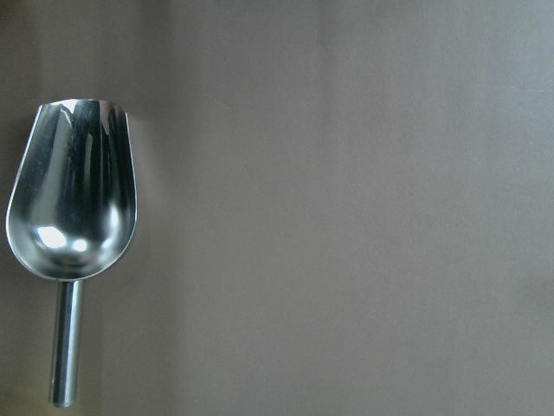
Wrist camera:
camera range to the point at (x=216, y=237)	35.1 centimetres
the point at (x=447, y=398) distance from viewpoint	37.4 centimetres
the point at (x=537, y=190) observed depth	36.5 centimetres
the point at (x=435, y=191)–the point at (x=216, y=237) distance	20.0 centimetres
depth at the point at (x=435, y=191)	35.9 centimetres
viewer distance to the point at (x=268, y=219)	35.2 centimetres
